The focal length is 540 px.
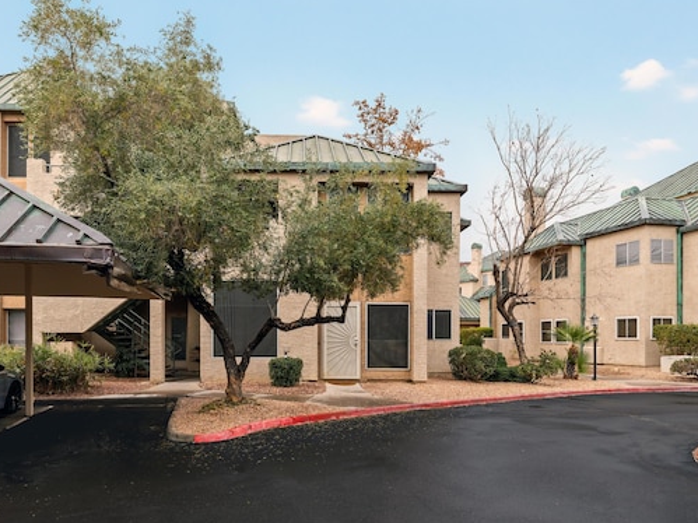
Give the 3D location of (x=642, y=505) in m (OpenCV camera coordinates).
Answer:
(3.24, 2.69, 5.94)

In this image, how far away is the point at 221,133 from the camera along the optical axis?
9.70 metres

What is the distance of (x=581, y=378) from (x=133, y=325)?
16742 millimetres

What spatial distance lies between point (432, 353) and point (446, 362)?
61cm

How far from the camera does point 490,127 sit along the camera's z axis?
68.6 ft

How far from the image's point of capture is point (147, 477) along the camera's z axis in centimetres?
684

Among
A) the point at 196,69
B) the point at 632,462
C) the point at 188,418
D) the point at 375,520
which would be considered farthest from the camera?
the point at 196,69

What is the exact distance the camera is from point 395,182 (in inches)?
464

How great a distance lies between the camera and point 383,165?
1695cm

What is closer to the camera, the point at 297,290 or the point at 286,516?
the point at 286,516

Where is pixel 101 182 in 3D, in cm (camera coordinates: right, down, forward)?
(-537, -171, 1157)

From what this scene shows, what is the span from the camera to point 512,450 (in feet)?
27.7

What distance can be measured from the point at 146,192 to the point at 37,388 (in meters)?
8.95

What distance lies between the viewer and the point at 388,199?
10867 millimetres

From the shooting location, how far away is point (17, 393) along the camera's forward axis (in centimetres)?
1141

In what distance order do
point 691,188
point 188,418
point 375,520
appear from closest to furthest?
1. point 375,520
2. point 188,418
3. point 691,188

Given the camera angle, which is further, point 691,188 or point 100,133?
point 691,188

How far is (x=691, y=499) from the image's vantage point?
242 inches

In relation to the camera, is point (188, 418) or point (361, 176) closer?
point (188, 418)

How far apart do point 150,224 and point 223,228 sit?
1.20m

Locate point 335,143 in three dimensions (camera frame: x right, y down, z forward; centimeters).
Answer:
(-52, -430, 1961)

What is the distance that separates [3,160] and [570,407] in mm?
19409

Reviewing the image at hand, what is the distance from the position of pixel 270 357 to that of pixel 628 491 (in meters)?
12.2
